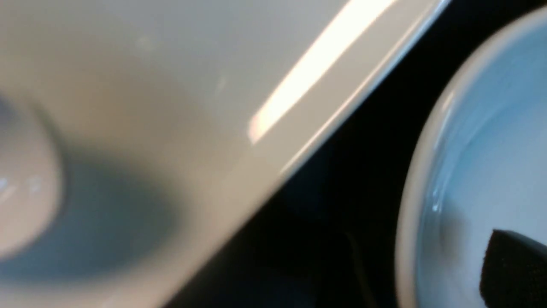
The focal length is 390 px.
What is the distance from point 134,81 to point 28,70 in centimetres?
2.4

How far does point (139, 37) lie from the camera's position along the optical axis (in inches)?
3.74

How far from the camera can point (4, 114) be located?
91 mm

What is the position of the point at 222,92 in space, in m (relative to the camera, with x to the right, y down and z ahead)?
(-0.016, -0.019, 0.106)

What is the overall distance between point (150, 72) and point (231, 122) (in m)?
0.024

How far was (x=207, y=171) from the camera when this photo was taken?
4.21 inches

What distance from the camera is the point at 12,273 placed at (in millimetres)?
99

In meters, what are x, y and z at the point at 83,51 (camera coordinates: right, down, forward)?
(-0.047, -0.026, 0.092)

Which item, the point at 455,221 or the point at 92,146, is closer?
the point at 92,146

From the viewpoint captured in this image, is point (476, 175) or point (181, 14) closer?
point (181, 14)

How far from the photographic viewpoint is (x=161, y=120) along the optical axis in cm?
10.1

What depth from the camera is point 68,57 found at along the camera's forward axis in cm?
9.2

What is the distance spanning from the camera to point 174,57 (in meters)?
0.098

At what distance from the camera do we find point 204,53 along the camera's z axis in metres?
0.101

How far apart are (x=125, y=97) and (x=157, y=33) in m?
0.018

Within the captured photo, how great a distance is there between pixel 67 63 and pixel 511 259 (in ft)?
0.389

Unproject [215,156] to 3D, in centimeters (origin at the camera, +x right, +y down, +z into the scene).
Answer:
(-1.8, -0.1, 10.7)

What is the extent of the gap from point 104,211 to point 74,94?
3.1 cm

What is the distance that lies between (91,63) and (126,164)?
0.087ft

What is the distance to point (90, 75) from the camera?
94mm

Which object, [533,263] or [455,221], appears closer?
[533,263]
